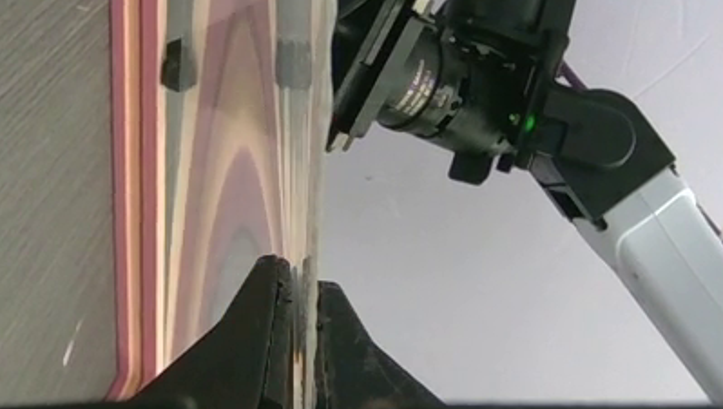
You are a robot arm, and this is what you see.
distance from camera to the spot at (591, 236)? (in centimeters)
44.2 centimeters.

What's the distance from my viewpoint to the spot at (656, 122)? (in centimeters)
64.6 centimeters.

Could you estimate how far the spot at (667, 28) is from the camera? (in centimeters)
60.8 centimeters.

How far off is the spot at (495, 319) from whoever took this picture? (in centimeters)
75.1 centimeters.

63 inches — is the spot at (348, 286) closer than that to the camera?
Yes.

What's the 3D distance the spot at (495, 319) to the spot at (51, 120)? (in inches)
21.3 inches.

